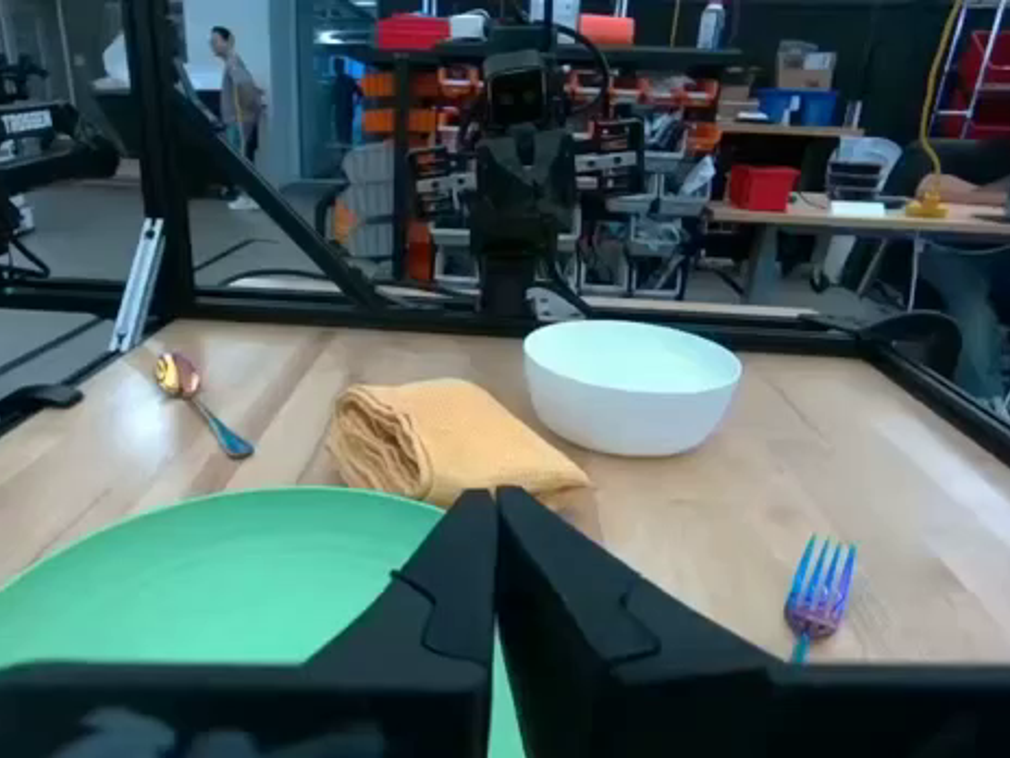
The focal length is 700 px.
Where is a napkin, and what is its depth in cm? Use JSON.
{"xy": [425, 443], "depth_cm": 38.5}
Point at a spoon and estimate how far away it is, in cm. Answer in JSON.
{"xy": [179, 377], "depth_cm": 57.6}
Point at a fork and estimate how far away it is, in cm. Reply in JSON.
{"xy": [817, 597], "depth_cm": 34.6}
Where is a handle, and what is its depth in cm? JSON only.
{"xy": [236, 447], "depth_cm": 49.2}
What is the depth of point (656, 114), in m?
2.049
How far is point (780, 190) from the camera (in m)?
2.190
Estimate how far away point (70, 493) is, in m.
0.431
